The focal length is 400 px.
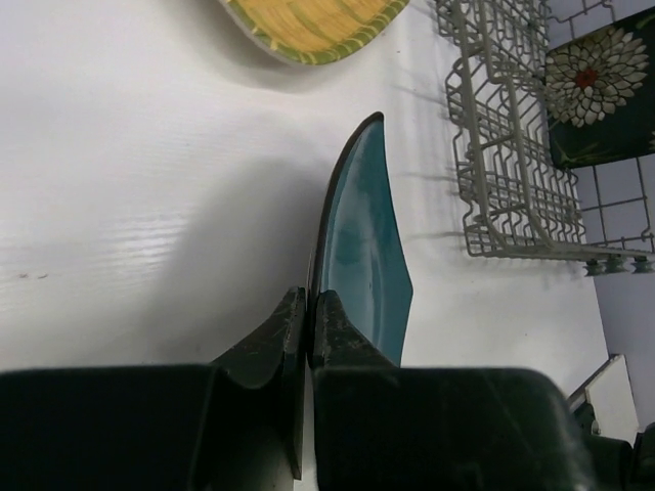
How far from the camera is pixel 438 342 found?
1.175ft

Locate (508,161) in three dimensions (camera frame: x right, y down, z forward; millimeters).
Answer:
(221, -113, 497)

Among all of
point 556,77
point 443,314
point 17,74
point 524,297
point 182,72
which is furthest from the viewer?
point 556,77

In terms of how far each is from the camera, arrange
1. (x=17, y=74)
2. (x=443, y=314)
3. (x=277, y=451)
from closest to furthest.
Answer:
(x=277, y=451) → (x=17, y=74) → (x=443, y=314)

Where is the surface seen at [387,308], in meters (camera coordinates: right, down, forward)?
(0.031, 0.031, 0.219)

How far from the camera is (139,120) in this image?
21.4 cm

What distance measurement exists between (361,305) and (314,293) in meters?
0.061

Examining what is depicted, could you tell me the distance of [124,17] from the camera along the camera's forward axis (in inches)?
8.48

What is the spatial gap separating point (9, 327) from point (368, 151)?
0.596 feet

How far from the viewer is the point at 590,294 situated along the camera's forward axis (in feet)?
2.082

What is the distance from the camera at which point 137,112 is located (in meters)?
0.213

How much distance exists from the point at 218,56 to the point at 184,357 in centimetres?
18.4

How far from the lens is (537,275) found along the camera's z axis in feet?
1.695

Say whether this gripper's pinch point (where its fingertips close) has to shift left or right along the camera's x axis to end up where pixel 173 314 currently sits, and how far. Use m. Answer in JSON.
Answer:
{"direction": "left", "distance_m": 0.077}

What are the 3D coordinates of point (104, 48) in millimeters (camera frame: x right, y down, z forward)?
(-118, -106, 207)

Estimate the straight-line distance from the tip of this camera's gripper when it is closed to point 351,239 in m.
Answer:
0.049

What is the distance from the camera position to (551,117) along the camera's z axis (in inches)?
23.44

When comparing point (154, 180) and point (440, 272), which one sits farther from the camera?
point (440, 272)

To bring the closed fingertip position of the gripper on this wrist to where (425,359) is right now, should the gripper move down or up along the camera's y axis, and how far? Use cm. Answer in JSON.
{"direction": "down", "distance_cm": 7.7}

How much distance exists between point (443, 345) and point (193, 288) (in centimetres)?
23.7

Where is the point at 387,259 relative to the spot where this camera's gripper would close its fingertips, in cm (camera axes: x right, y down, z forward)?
(3.7, -1.2, 7.1)

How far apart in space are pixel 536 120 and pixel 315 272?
56.6cm

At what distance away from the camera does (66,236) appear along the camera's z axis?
7.27 inches

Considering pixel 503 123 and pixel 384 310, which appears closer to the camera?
pixel 384 310

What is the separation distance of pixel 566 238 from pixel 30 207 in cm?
63.2

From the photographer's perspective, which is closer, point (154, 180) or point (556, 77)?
point (154, 180)

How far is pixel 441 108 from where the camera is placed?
417 millimetres
